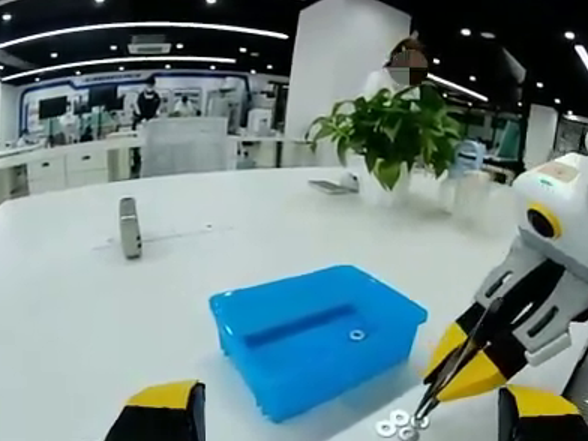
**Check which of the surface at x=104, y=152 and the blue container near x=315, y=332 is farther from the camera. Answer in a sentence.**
The surface at x=104, y=152, it's more distant.

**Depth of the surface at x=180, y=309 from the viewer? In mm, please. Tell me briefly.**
Approximately 342 mm.

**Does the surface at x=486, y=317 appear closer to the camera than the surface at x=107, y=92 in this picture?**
Yes

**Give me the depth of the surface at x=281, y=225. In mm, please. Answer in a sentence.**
I'd estimate 626 mm.

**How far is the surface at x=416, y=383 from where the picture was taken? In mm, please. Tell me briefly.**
Roughly 241 mm from the viewpoint.

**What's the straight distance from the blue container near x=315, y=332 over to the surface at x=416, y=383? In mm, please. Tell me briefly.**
Somewhere around 115 mm.

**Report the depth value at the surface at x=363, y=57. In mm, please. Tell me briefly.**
Looks like 2816 mm.

